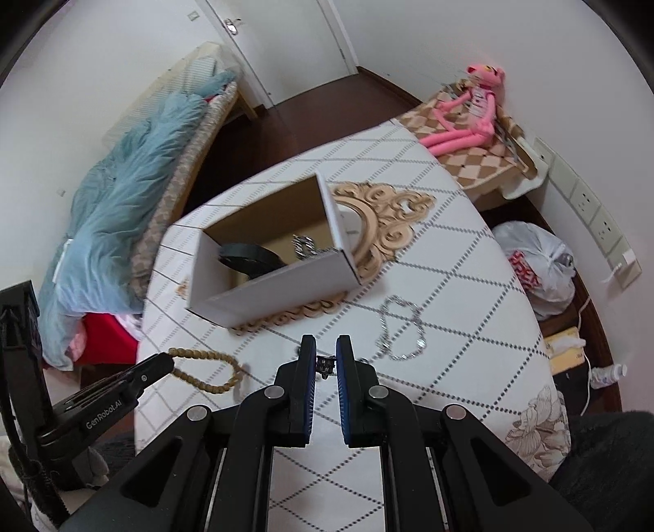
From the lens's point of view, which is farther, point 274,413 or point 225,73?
point 225,73

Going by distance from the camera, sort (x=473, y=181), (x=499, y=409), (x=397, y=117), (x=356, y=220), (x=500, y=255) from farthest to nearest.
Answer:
(x=397, y=117)
(x=473, y=181)
(x=356, y=220)
(x=500, y=255)
(x=499, y=409)

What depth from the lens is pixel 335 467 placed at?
0.182 m

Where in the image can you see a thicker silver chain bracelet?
(402, 327)

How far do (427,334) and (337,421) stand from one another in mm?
115

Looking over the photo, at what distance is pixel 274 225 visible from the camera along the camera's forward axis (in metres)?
0.323

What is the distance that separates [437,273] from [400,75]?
1.503 meters

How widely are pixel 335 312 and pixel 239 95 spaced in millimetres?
2283

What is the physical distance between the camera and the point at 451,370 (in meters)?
0.190

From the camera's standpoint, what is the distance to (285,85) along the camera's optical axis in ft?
5.893

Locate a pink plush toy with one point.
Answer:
(466, 115)

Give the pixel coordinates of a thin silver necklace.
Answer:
[386,342]

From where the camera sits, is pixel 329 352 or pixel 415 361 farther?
pixel 329 352

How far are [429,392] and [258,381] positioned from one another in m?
0.174

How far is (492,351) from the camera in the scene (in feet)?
0.597

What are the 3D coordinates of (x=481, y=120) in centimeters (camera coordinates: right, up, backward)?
(40.6, 41.1, -46.6)

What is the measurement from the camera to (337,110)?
4.684 ft

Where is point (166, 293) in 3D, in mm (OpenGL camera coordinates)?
(-287, -27, -391)

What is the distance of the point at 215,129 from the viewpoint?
109.0 centimetres

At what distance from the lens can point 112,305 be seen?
41.3 cm
